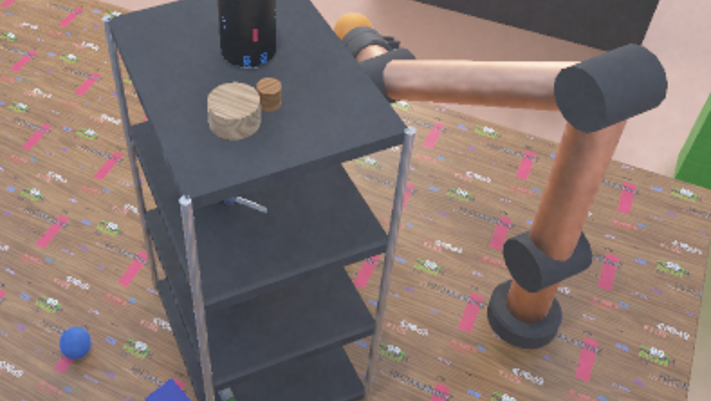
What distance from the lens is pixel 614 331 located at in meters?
1.165

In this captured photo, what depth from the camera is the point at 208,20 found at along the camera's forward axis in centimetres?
77.6

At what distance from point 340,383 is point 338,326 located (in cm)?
15.8

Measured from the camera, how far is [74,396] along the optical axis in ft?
3.366

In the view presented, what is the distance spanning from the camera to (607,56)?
2.694ft

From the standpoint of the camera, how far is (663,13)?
2.654 meters

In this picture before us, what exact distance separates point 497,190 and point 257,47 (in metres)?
0.681

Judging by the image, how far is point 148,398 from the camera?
3.252 ft

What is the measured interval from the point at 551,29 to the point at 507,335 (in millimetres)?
1614

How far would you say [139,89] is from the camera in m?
0.705

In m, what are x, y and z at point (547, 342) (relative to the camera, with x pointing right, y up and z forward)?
(0.245, -0.181, 1.133)

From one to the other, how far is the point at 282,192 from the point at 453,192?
1.669 feet

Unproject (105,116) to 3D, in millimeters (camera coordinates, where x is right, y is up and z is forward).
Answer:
(-438, 145, 1351)

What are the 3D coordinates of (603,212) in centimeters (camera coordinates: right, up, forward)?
(36.7, -1.3, 129.8)

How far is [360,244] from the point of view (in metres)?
0.810

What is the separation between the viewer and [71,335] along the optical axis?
103.3 centimetres
